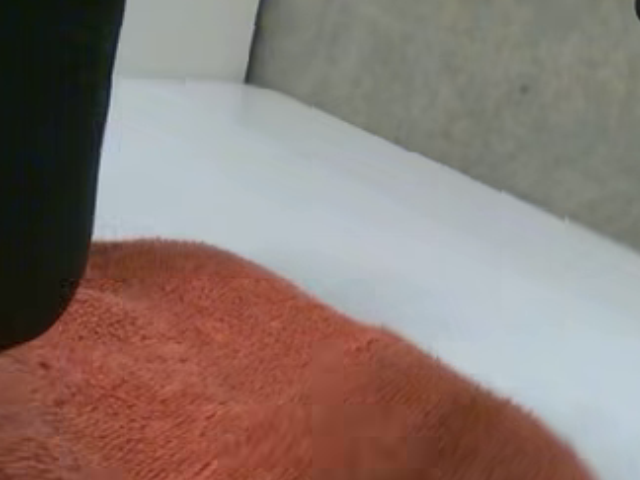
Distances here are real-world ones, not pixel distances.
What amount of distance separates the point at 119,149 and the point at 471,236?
263 mm

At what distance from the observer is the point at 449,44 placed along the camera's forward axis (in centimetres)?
76.2

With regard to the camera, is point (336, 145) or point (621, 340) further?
point (336, 145)

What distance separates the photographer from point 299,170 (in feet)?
2.102

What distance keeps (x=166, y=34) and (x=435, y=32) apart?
0.284m

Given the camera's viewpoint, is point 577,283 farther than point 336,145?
No

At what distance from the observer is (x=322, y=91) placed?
887 millimetres

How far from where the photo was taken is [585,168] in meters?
0.675

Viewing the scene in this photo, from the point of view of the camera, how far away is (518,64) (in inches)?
28.00

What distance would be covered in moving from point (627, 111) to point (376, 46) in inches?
11.38

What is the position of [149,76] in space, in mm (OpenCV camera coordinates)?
(-176, -173, 851)

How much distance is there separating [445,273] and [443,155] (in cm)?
31.0

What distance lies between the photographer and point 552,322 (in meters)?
0.454

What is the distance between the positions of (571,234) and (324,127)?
28.7cm

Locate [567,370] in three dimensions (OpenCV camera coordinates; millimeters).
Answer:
(131, 69, 397)

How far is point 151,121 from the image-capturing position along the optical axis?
2.230 feet

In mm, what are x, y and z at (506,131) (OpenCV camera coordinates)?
(178, -104, 727)

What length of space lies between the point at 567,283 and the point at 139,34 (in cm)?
52.1

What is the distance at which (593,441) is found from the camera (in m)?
0.336

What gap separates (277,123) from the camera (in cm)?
78.0
